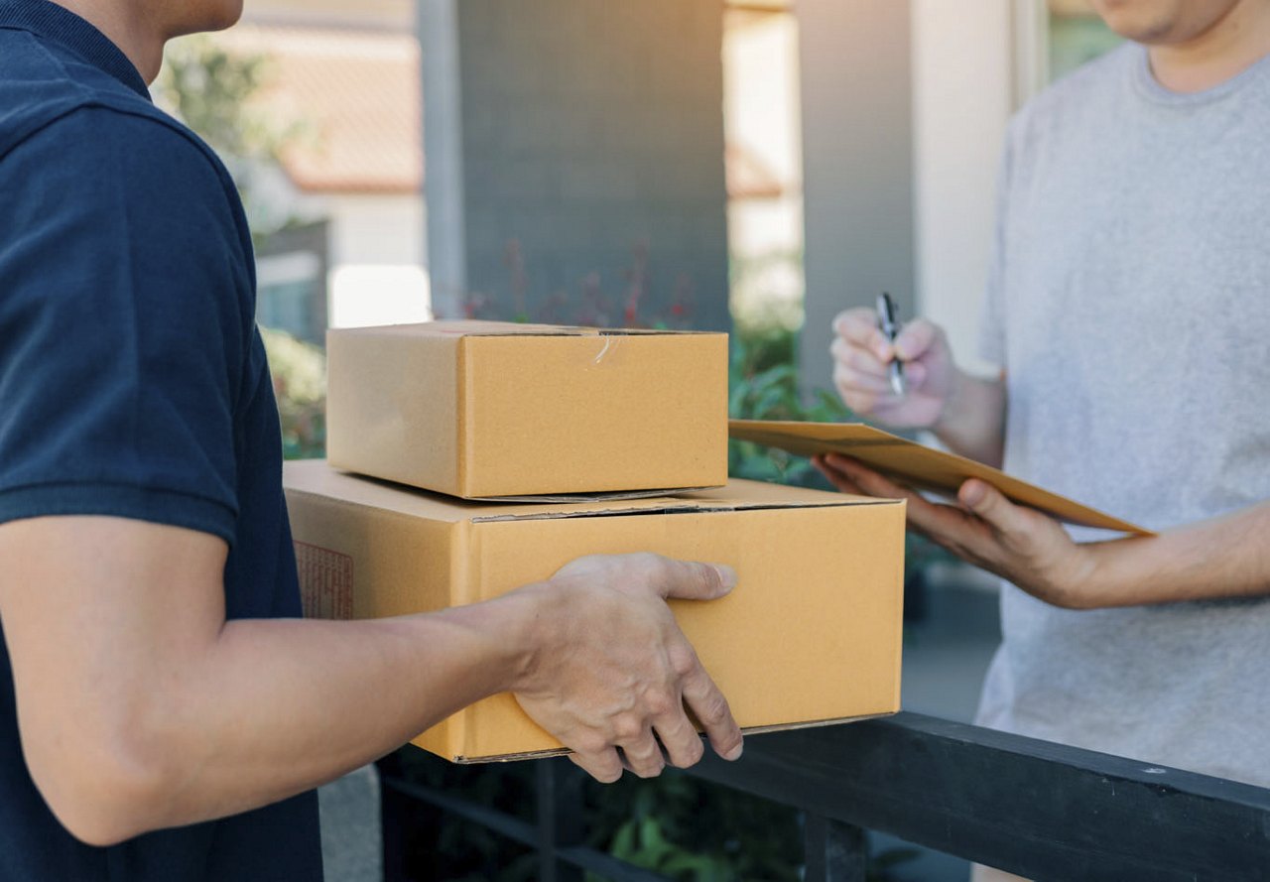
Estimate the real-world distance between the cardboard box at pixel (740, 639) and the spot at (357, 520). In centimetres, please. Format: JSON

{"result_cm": 24}

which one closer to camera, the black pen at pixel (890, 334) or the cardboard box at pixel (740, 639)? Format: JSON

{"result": "cardboard box"}

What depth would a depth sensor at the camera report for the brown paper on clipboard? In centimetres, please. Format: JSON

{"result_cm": 142}

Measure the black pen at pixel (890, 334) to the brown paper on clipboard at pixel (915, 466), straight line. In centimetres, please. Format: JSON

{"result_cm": 28}

